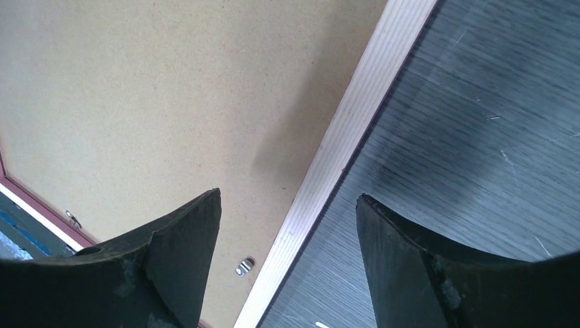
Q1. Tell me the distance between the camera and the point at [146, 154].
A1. 21.6 cm.

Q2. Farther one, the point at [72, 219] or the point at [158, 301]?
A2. The point at [72, 219].

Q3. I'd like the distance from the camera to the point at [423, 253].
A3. 7.4 cm.

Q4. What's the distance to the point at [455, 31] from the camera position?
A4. 11.8 cm.

